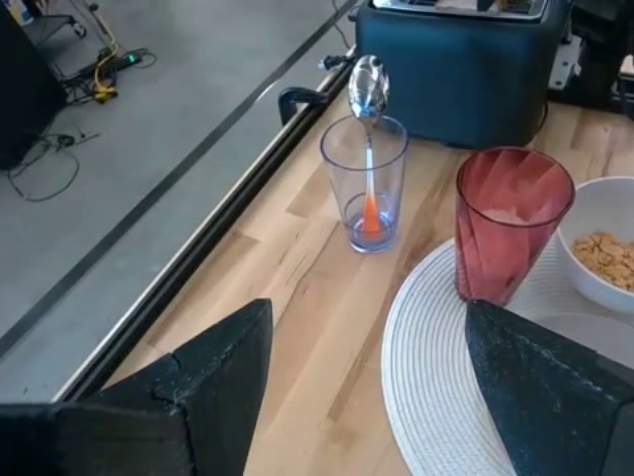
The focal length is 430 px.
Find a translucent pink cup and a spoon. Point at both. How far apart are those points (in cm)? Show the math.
Translucent pink cup: at (514, 183), depth ≈ 38.2 cm
Spoon: at (370, 79), depth ≈ 43.4 cm
Difference in the image plane ≈ 16.7 cm
Depth difference = 43.4 - 38.2 = 5.2 cm
Straight-line distance = √(difference in the image plane² + depth difference²) = √(16.7² + 5.2²) = 17.5 cm
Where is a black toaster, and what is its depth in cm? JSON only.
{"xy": [466, 57], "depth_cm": 48.7}
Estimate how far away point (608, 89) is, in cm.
59.1
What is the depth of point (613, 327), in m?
0.41
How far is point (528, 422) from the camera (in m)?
0.08
